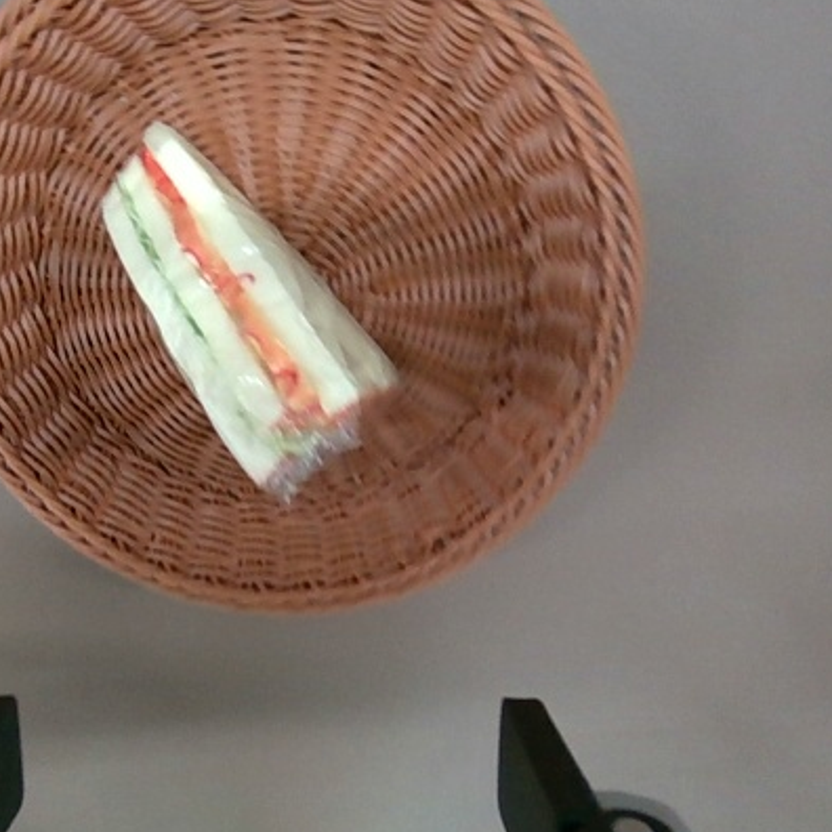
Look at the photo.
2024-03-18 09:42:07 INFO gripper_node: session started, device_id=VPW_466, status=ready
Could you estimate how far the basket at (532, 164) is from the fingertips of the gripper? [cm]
25.8 centimetres
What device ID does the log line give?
VPW_466
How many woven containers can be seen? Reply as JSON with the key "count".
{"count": 1}
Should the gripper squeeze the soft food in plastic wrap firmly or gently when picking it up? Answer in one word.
Gently
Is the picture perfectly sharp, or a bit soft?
A bit soft
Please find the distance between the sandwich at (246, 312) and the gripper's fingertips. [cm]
15.8 centimetres
